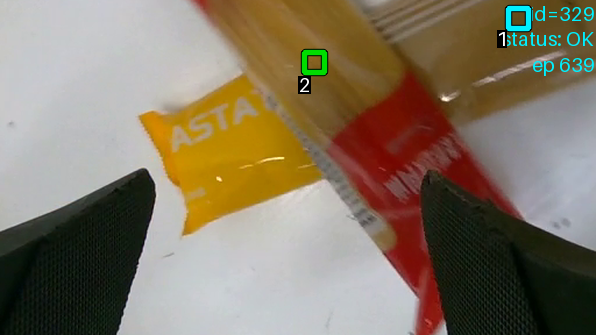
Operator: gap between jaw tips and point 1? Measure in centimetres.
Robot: 15.0 cm
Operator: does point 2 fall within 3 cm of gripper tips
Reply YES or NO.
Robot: NO
